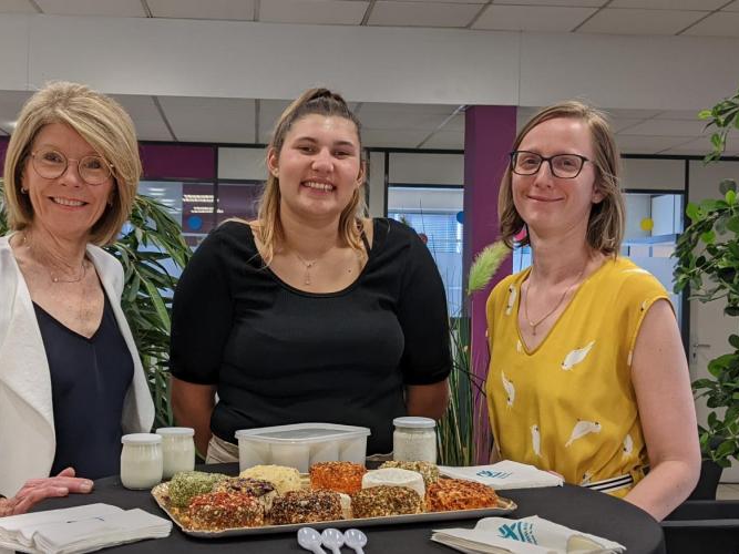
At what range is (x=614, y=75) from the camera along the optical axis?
590 centimetres

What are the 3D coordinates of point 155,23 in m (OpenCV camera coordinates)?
(-1.37, -1.63, 5.44)

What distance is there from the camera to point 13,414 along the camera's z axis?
5.07ft

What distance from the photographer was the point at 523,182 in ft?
6.02

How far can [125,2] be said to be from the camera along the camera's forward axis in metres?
5.11

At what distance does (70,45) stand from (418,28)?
2252 mm

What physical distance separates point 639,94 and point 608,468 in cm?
473

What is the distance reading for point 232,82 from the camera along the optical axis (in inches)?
218

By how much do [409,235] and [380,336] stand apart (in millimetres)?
302

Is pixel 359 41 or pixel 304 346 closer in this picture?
pixel 304 346

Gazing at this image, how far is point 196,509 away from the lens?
1176 millimetres

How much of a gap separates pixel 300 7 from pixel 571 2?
63.4 inches

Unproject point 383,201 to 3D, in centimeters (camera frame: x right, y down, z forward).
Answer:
(13, -69, 788)

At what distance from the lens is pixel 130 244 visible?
366cm

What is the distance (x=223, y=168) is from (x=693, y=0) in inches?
162

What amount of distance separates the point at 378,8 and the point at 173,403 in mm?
3841

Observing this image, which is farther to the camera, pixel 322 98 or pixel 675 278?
pixel 675 278

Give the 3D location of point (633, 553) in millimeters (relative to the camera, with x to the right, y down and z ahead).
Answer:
(336, 354, 1126)

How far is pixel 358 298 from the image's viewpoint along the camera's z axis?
6.14 feet

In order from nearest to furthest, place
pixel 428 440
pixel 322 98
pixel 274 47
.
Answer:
pixel 428 440 < pixel 322 98 < pixel 274 47

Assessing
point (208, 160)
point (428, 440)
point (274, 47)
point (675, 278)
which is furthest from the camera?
point (208, 160)

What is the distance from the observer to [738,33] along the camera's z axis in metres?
5.89

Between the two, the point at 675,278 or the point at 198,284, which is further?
the point at 675,278
